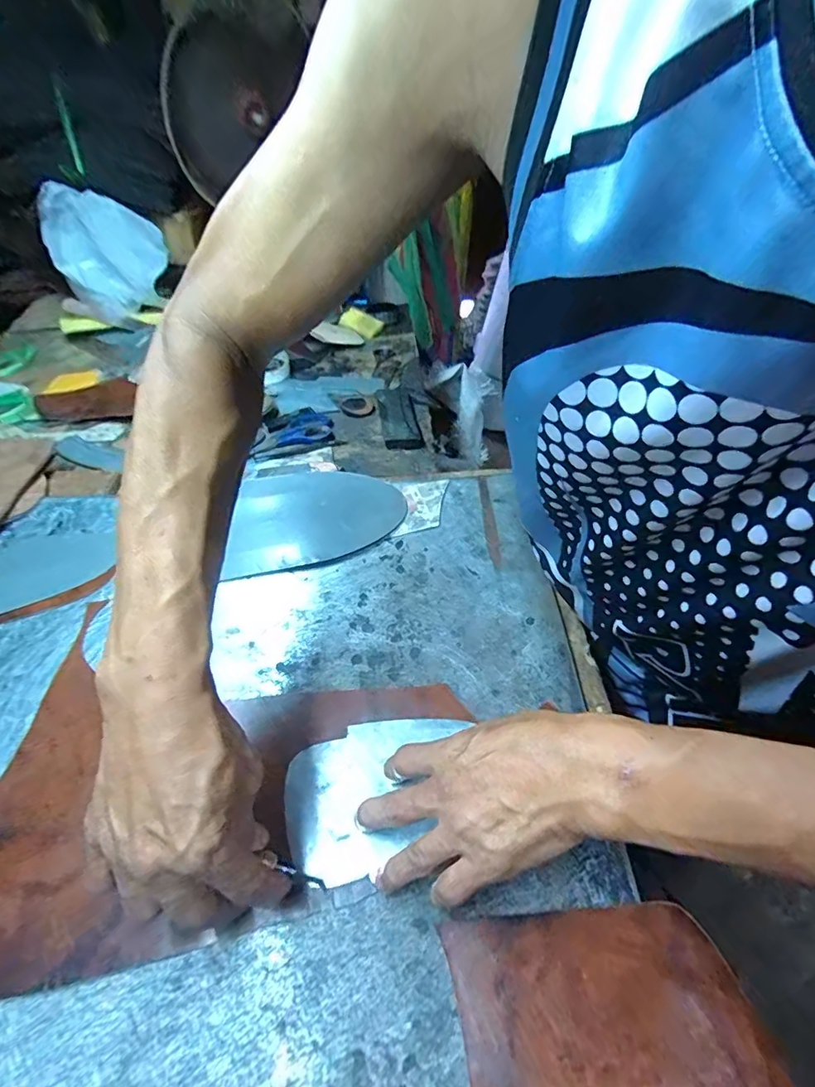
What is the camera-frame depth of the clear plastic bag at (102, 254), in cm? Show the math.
Edges: (37, 196), (166, 270)
Actual size across the line of sight ~ 30.0 cm
Apparent size = sqrt((166 - 37)**2 + (270 - 196)**2) = 149 px
Focal length ~ 460 px
Depth = focal length * actual size / apparent size = 460 * 30.0 / 149 = 92.6 cm
